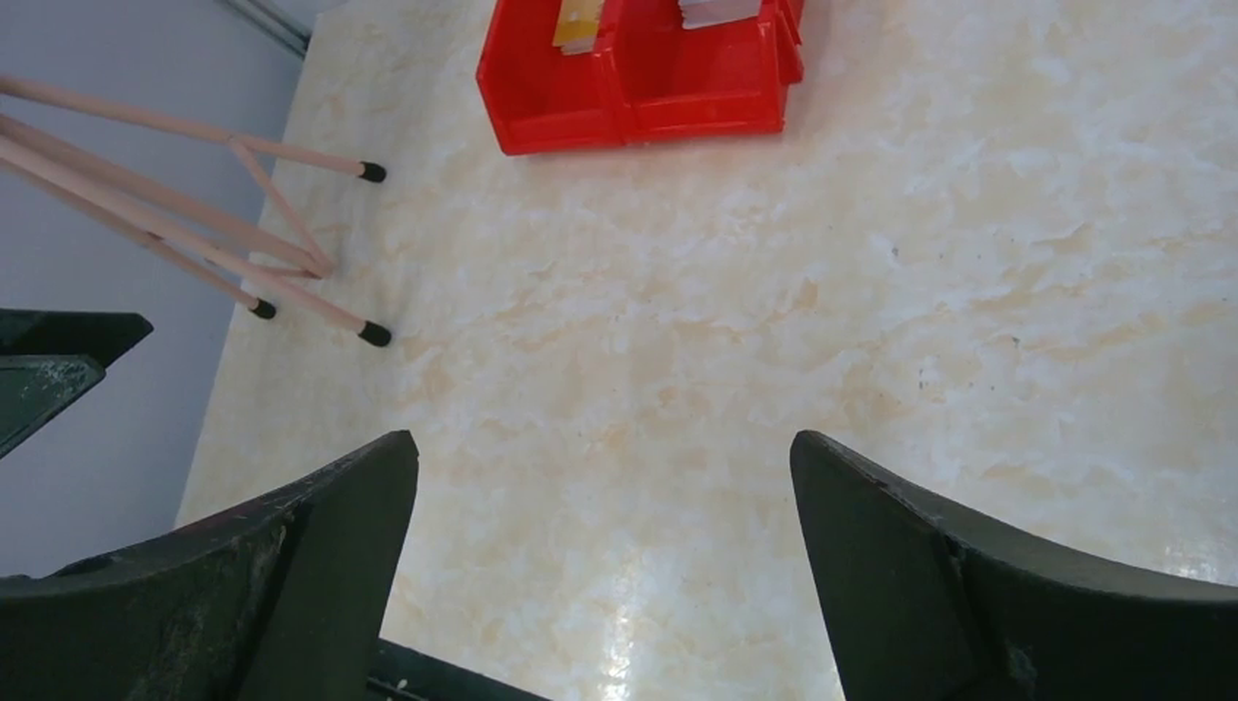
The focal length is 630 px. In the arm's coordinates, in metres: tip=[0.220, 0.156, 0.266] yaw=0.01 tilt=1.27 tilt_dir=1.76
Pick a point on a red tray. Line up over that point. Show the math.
Red tray: pixel (629, 81)
Where the gripper would land: (835, 527)
Error right in the image ≈ -0.094 m
Error up in the image ≈ 0.307 m
Image right, in the arm's axes = (cos(yaw), sin(yaw)) = (cos(0.01), sin(0.01)) = (1.000, 0.010)
Image up, in the arm's axes = (-sin(yaw), cos(yaw)) = (-0.010, 1.000)
Move = error right × image right + error up × image up = -0.094 × (1.000, 0.010) + 0.307 × (-0.010, 1.000) = (-0.097, 0.306) m
Target = tip + move = (0.220, 0.156) + (-0.097, 0.306) = (0.123, 0.462) m
Distance to move = √((-0.097)² + 0.306²) = 0.321 m
Lined up before moving (within 0.02 m)? 0.321 ≥ 0.02, so no
